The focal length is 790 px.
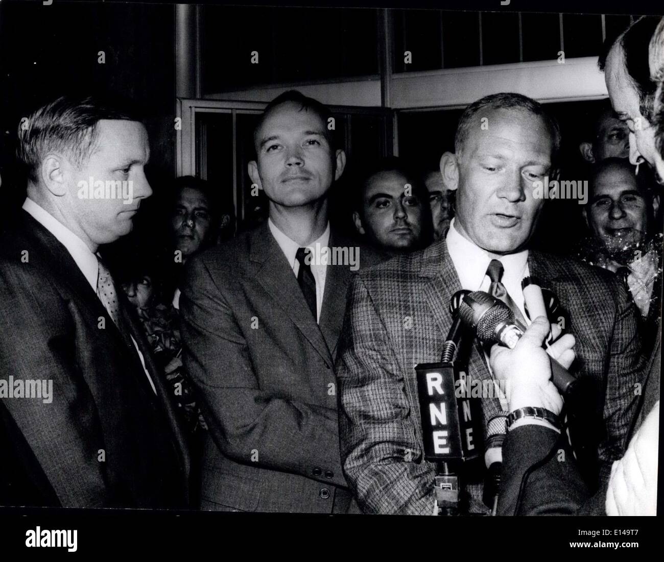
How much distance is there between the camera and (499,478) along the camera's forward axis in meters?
2.15

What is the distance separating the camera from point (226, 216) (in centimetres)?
235

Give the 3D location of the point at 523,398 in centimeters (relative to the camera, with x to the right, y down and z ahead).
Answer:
(51, 31, 209)

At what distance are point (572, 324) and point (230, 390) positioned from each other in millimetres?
993

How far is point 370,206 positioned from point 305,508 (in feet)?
2.93

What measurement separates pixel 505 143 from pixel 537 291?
0.44 m

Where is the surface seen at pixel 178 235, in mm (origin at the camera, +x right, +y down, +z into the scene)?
(-455, -135, 2342)

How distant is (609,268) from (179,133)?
1.34 metres

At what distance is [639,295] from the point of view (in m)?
2.33

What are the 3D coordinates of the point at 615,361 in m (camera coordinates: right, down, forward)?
(0.81, 0.23, 2.27)

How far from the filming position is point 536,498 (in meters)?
2.10

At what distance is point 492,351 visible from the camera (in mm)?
2182

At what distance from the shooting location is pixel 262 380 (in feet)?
7.36

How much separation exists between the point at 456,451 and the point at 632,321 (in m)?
0.67

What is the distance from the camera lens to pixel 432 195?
2320mm

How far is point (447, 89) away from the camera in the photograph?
2387 mm

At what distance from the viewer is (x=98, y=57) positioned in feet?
7.73

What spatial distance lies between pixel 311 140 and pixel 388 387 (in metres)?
0.76
